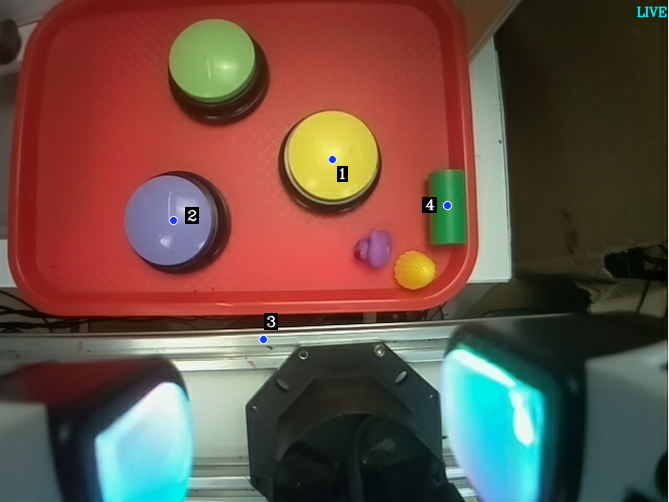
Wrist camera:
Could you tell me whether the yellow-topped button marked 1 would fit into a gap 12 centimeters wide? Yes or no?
yes
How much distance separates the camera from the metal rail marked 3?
around 29.1 centimeters
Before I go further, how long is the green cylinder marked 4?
around 6.2 centimeters
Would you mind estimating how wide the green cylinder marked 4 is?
around 2.8 centimeters
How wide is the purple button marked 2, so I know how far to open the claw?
around 7.3 centimeters
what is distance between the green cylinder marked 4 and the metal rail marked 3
around 18.9 centimeters
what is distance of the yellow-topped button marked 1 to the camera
around 27.1 centimeters
